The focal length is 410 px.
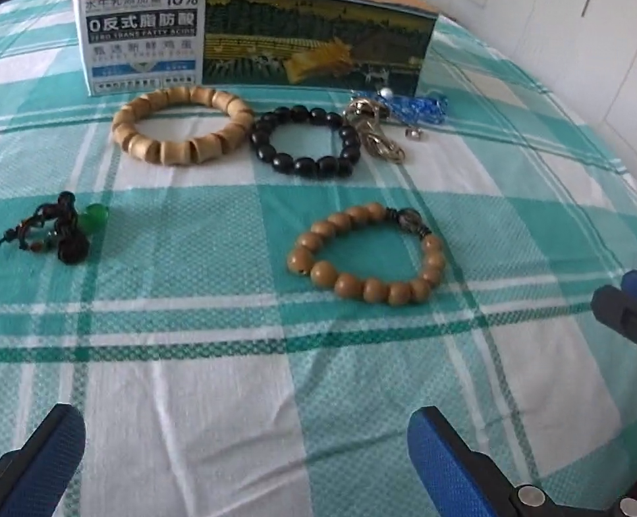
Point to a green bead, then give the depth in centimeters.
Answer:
[96,217], 16.9 centimeters

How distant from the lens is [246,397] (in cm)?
13.4

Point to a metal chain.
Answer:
(373, 132)

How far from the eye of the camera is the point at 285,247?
18.5 cm

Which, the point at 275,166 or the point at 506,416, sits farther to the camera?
the point at 275,166

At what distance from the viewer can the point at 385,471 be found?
12.7 centimetres

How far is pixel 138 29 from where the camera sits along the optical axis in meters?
0.225

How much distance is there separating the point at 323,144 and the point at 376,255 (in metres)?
0.092

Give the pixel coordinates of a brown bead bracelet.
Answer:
(369, 255)

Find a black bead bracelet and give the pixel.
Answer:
(305,141)

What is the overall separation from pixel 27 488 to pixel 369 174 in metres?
0.225

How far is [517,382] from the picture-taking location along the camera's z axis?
16.4 centimetres

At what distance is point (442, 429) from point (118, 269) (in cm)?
13.7

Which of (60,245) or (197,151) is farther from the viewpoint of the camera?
(197,151)

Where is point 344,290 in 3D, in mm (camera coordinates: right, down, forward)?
(11, 13, 168)

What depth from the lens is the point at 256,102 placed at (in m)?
0.273

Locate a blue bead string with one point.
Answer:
[413, 105]

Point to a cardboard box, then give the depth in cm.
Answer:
(253, 33), 25.5 cm

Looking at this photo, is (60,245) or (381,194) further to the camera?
(381,194)

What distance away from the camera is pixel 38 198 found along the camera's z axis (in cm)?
17.2

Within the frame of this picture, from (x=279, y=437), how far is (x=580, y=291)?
0.689 ft

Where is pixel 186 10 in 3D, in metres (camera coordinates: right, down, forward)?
(-0.079, -0.168, 0.226)

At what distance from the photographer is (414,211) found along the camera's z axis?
210 mm
